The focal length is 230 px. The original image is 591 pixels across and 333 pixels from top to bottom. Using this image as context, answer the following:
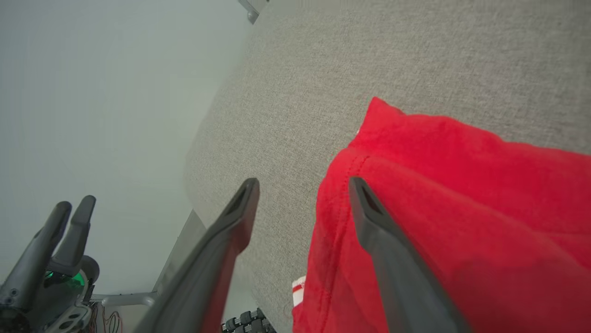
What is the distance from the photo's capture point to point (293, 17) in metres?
0.258

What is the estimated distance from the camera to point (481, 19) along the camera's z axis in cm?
12.5

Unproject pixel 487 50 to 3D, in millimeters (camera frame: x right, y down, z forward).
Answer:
(104, -62, 119)

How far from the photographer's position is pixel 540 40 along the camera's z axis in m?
0.102

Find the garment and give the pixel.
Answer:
(461, 185)

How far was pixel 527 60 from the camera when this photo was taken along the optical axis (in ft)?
0.346

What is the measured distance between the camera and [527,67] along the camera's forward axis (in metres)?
0.105

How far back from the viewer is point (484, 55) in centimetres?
12.0

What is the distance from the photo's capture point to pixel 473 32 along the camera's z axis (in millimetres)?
127

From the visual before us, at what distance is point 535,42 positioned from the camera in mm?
104
